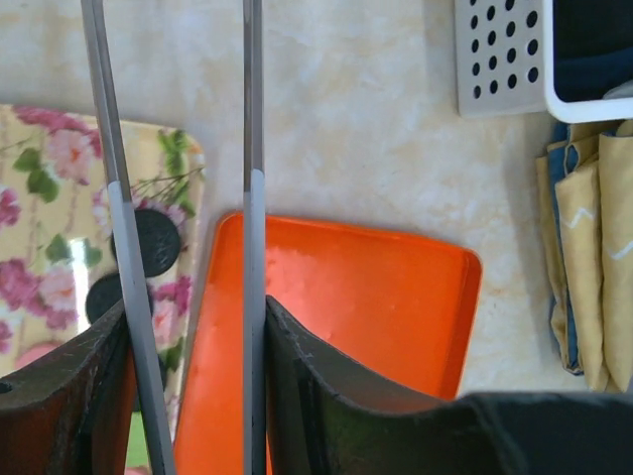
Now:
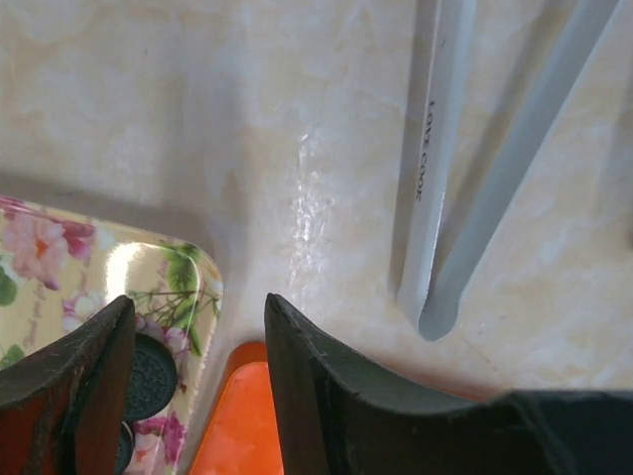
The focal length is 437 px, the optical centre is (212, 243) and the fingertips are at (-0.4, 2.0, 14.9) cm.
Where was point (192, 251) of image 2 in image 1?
[180, 145]
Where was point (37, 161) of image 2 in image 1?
[70, 95]
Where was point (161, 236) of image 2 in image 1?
[158, 135]
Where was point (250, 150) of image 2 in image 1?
[209, 74]
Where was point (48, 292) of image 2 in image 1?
[81, 188]
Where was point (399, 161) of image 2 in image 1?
[303, 72]
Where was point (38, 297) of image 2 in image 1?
[74, 192]
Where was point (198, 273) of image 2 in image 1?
[186, 160]
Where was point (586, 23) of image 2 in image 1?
out of view
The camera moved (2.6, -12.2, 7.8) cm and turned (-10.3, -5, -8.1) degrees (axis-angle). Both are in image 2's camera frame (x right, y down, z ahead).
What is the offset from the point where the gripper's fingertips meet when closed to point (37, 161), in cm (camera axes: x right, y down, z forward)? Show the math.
Same point in image 1: (70, 95)
Lens distortion: small
Without the rotation = (70, 95) rotated by (10.3, 5, 8.1) degrees = (130, -12)
Parallax in y = -12 - 161 = -173 px
Pixels from centre = -12 - 243 = -255 px
Depth = (focal length * move down - pixels from centre * move ahead) / parallax = (437 * (-12.2) - (-255) * 7.8) / (-173) = (-5331.4 - (-1989)) / (-173) = -3342.4 / (-173) = 19.3 cm
Right of the camera = (x - centre x) * depth / focal length = (37 - 212) * 19.3 / 437 = -7.7 cm
Down from the camera = (y - centre y) * depth / focal length = (161 - 243) * 19.3 / 437 = -3.6 cm
Offset = (right, down, depth) - fingertips = (-7.7, -3.6, 19.3) - (-0.4, 2.0, 14.9) = (-7.3, -5.6, 4.4) cm
Between the fingers? no
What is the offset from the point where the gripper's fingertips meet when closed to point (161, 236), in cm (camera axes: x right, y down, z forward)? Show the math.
Same point in image 1: (158, 135)
Lens distortion: small
Without the rotation = (158, 135) rotated by (10.3, 5, 8.1) degrees = (217, 44)
Parallax in y = 44 - 236 = -192 px
Pixels from centre = 44 - 243 = -199 px
Depth = (focal length * move down - pixels from centre * move ahead) / parallax = (437 * (-12.2) - (-199) * 7.8) / (-192) = (-5331.4 - (-1552.2)) / (-192) = -3779.2 / (-192) = 19.7 cm
Right of the camera = (x - centre x) * depth / focal length = (161 - 212) * 19.7 / 437 = -2.3 cm
Down from the camera = (y - centre y) * depth / focal length = (236 - 243) * 19.7 / 437 = -0.3 cm
Offset = (right, down, depth) - fingertips = (-2.3, -0.3, 19.7) - (-0.4, 2.0, 14.9) = (-1.9, -2.3, 4.8) cm
Between the fingers? no
